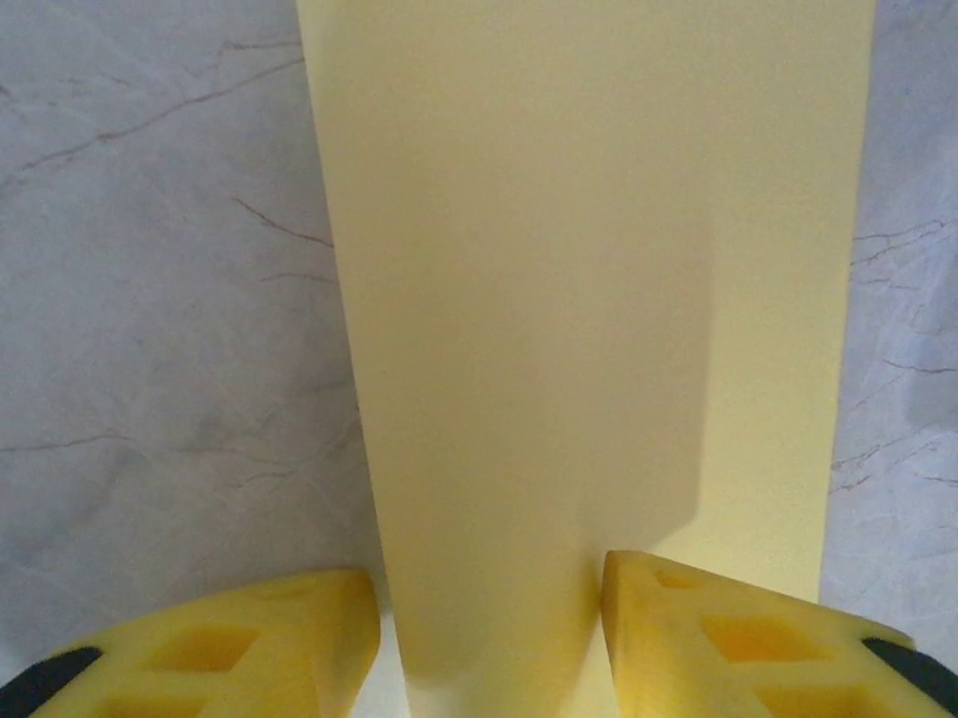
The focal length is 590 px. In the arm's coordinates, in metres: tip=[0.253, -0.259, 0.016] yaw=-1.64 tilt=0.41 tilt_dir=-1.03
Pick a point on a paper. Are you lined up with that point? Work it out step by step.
Paper: pixel (599, 298)
Spot straight below the gripper: (475, 583)
Error right in the image ~ 0.020 m
Error up in the image ~ 0.043 m
Image right, in the arm's axes = (cos(yaw), sin(yaw)) = (cos(-1.64), sin(-1.64)) = (-0.069, -0.998)
Image up, in the arm's axes = (-sin(yaw), cos(yaw)) = (0.998, -0.069)
Move = error right * image right + error up * image up = 0.020 * (-0.069, -0.998) + 0.043 * (0.998, -0.069) = (0.042, -0.023) m
New position = tip + move = (0.253, -0.259) + (0.042, -0.023) = (0.295, -0.282) m
Distance to move = sqrt(0.042**2 + (-0.023)**2) = 0.048 m
Lined up (within 0.02 m)? 0.048 >= 0.02, so no
